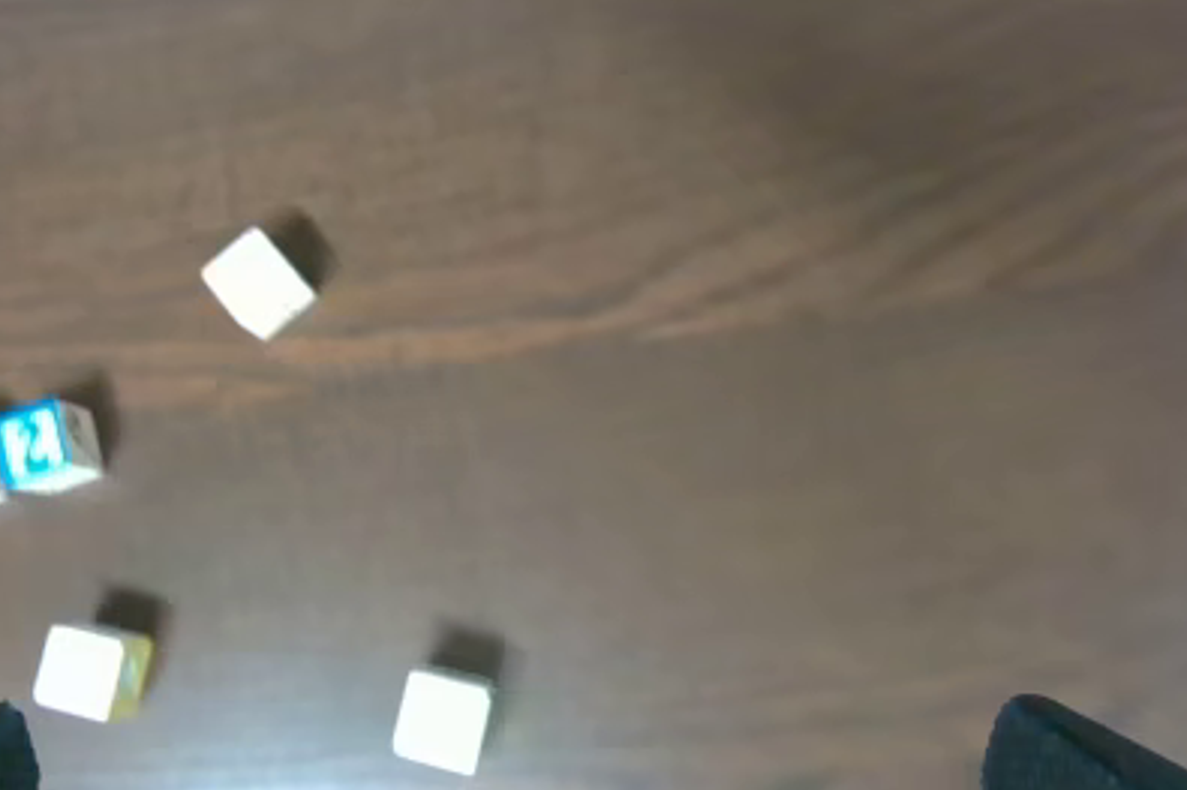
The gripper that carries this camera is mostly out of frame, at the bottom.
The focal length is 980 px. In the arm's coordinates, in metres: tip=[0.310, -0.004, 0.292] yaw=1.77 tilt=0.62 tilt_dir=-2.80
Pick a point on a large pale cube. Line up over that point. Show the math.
Large pale cube: pixel (253, 277)
Spot straight below the gripper: (577, 647)
Error right in the image ≈ -0.131 m
Error up in the image ≈ 0.149 m
Image right, in the arm's axes = (cos(yaw), sin(yaw)) = (cos(1.77), sin(1.77)) = (-0.198, 0.980)
Image up, in the arm's axes = (-sin(yaw), cos(yaw)) = (-0.980, -0.198)
Move = error right × image right + error up × image up = -0.131 × (-0.198, 0.980) + 0.149 × (-0.980, -0.198) = (-0.120, -0.158) m
Goal = tip + move = (0.310, -0.004) + (-0.120, -0.158) = (0.190, -0.162) m
Length of the move = √((-0.120)² + (-0.158)²) = 0.198 m
Lined up before moving (within 0.02 m)? 0.198 ≥ 0.02, so no
